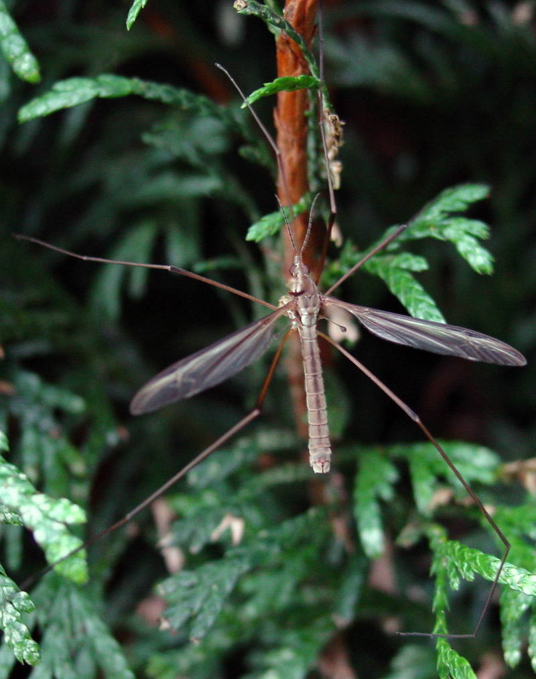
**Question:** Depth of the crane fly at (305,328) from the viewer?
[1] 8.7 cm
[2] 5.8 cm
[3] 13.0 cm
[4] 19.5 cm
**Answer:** [3]

